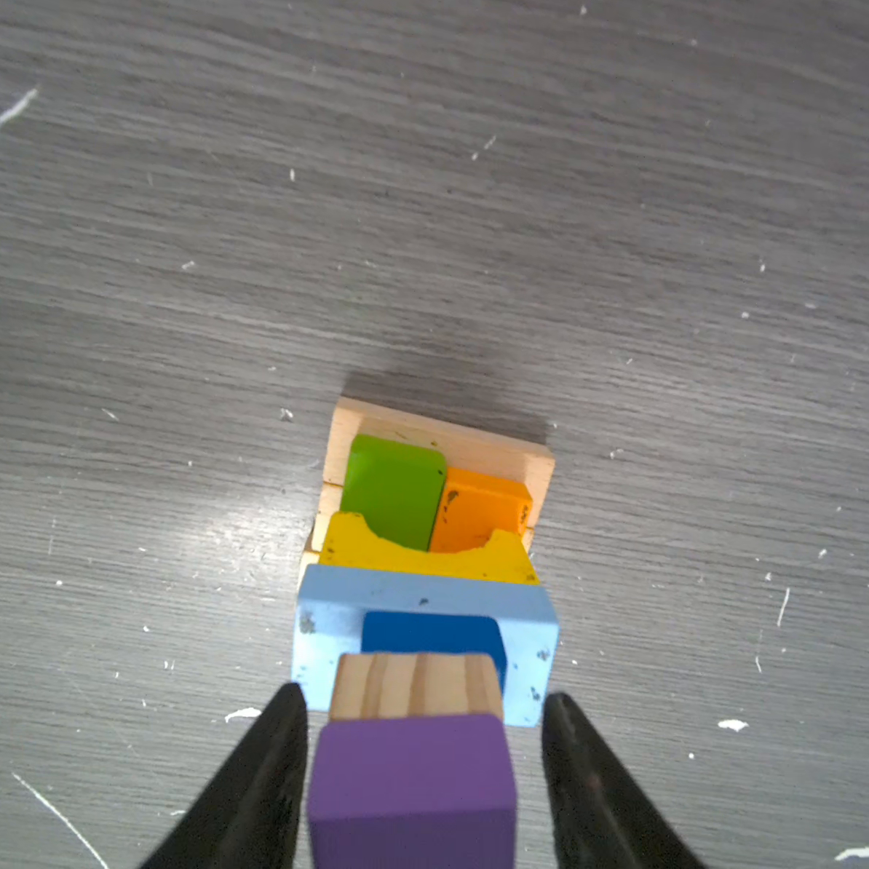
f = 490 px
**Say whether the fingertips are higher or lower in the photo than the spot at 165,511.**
In the photo, the fingertips appear lower than the spot at 165,511.

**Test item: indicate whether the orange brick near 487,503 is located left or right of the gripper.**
Right, that's it.

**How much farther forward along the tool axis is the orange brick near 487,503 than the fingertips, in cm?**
The orange brick near 487,503 is 6.5 cm ahead.

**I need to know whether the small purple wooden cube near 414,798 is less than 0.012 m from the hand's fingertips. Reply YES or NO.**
NO

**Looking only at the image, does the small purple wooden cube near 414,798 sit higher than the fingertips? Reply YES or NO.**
NO.

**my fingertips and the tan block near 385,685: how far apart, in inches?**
Something like 0.6 in.

